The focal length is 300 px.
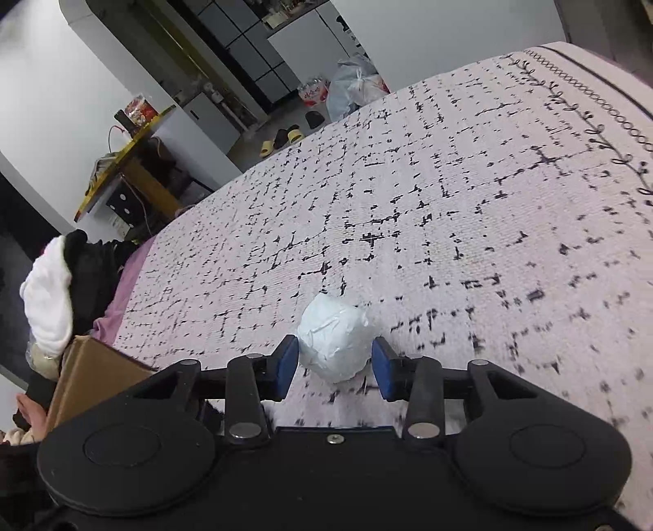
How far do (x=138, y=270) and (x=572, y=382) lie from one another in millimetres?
812

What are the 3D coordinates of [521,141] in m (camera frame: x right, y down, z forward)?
(0.151, -0.103, 0.198)

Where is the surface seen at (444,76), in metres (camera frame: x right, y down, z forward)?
(0.151, -0.269, 0.342)

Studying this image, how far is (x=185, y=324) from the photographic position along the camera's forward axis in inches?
12.57

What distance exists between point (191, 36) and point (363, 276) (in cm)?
351.2

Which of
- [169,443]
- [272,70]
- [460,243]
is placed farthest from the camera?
[272,70]

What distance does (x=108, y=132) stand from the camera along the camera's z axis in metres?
1.317

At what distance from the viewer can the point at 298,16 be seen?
5.820ft

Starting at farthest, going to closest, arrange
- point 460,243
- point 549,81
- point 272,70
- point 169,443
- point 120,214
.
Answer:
point 272,70 → point 120,214 → point 549,81 → point 460,243 → point 169,443

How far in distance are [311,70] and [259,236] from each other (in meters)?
2.452

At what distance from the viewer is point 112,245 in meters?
0.778

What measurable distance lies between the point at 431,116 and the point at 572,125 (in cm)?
15.7

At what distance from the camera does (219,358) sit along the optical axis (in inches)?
9.74

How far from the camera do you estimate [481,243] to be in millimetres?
174

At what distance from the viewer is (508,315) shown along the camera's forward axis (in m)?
0.139

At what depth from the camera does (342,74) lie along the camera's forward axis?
135.4cm

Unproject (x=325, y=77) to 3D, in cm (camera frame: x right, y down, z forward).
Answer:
(-8.2, -162.1, 221.5)

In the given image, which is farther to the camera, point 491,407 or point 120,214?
point 120,214

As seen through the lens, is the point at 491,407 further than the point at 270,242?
No

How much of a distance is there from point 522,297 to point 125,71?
6.741ft

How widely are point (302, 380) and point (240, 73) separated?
3397 millimetres

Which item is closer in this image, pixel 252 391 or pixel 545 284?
pixel 252 391

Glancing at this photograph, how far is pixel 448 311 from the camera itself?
0.532 feet
